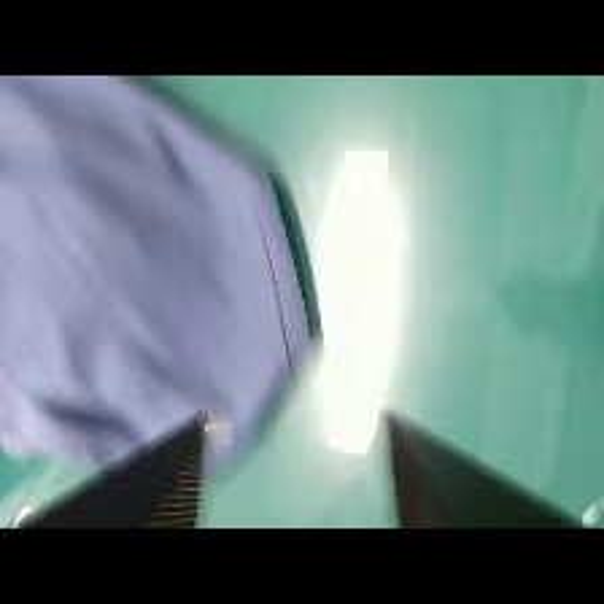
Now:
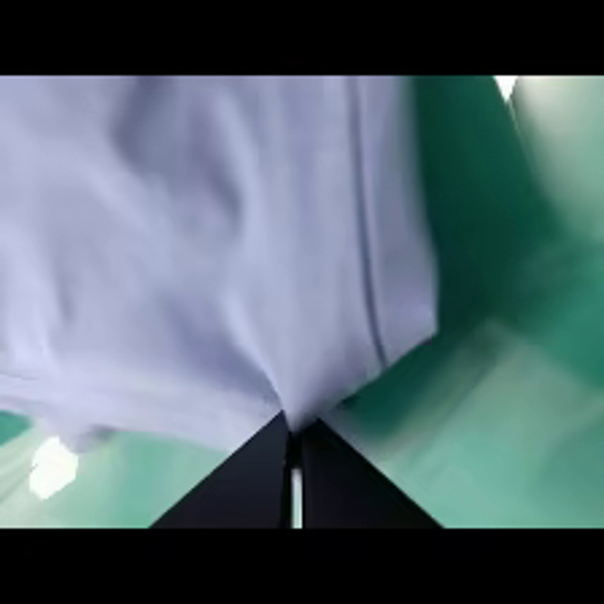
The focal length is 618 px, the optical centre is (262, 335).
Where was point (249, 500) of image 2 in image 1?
on the gripper
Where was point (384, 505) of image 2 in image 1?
on the gripper
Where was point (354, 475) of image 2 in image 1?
on the gripper
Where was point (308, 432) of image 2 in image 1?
on the gripper
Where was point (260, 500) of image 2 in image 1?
on the gripper
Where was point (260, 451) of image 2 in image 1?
on the gripper
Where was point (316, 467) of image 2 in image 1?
on the gripper
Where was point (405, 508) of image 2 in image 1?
on the gripper
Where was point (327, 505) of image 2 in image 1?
on the gripper
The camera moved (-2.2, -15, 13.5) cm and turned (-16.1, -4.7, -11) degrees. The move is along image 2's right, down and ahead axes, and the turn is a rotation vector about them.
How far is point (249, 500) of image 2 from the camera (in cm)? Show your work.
Same point in image 1: it moves with the camera, so can't triangulate
Estimated depth ≈ 11.4 cm
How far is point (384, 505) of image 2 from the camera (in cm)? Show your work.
Same point in image 1: it moves with the camera, so can't triangulate
Estimated depth ≈ 11.3 cm
